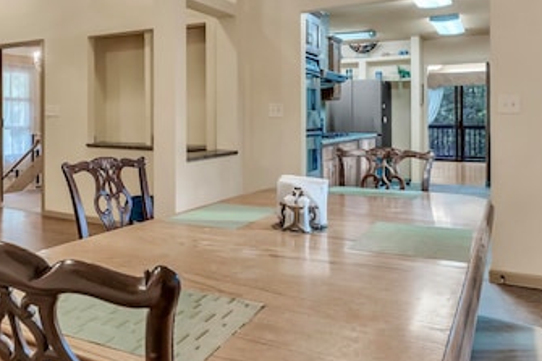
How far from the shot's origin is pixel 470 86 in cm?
1102

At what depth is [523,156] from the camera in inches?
138

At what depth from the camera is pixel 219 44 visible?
401 cm

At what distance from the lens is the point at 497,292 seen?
3486mm

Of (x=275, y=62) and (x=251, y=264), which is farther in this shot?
(x=275, y=62)

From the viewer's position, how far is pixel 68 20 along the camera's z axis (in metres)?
4.97

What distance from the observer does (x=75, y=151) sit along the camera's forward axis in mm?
5095

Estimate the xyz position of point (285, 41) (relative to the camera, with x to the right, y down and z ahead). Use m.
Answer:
(0.10, -1.06, 3.87)

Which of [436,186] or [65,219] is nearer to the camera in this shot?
[65,219]

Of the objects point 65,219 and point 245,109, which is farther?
point 65,219

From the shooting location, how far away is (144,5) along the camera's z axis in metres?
4.57

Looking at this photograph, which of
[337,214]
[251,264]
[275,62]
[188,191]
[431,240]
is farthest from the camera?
[275,62]

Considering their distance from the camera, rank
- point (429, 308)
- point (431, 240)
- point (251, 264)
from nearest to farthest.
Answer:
point (429, 308)
point (251, 264)
point (431, 240)

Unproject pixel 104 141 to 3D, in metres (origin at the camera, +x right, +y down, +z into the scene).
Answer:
(-1.76, -0.40, 5.16)

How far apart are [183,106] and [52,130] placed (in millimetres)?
2741

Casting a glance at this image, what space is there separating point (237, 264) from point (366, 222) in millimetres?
728

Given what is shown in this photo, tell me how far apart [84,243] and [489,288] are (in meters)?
2.79

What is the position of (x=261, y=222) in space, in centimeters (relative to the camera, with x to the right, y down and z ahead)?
(-5, 15, 192)

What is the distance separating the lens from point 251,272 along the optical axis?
4.35 feet

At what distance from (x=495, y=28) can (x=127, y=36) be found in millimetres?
3287

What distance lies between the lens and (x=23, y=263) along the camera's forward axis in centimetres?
55

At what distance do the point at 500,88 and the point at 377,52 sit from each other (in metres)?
6.58

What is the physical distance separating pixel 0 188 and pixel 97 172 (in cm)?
464
